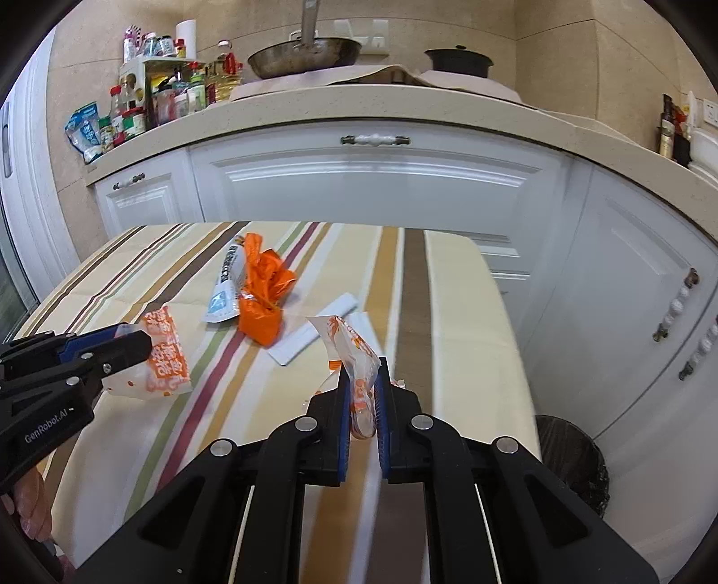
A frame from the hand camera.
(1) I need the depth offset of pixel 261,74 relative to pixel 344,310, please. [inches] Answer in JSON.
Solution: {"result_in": 10.5}
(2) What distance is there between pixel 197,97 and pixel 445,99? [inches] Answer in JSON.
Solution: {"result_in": 24.4}
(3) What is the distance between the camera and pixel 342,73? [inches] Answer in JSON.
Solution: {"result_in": 15.8}
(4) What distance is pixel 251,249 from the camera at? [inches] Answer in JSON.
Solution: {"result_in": 8.3}
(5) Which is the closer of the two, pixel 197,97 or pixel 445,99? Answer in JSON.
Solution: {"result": "pixel 445,99"}
